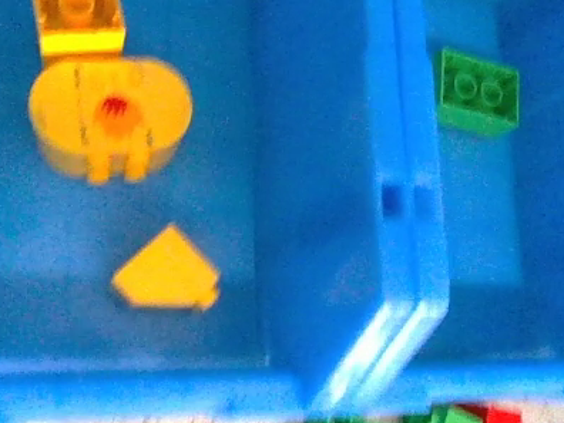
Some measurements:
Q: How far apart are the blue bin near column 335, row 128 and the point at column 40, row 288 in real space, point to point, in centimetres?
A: 13.6
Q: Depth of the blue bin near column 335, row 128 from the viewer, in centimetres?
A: 18.8
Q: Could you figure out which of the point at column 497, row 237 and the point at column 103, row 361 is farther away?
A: point at column 497, row 237
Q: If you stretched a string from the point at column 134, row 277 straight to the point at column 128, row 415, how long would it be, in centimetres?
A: 5.4
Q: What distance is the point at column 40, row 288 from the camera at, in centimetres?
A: 22.3
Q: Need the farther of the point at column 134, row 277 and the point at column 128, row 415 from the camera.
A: point at column 134, row 277
